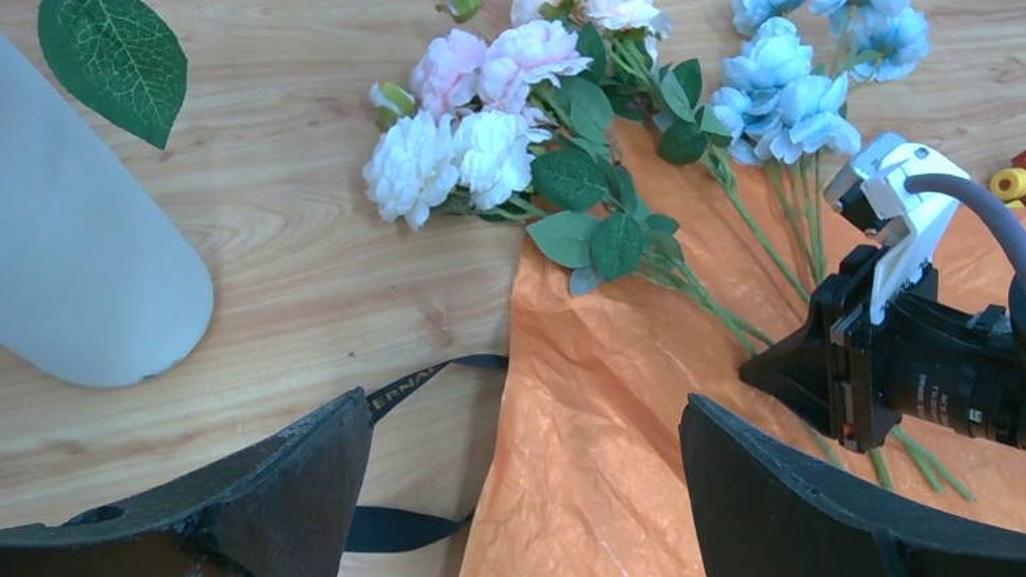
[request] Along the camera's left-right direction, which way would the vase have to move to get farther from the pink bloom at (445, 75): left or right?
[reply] left
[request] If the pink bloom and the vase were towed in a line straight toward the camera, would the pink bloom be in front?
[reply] no
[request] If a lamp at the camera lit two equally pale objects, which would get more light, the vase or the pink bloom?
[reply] the vase
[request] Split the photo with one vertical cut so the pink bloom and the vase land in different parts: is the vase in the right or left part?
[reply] left
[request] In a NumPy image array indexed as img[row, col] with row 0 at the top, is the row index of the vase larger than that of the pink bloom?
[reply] yes
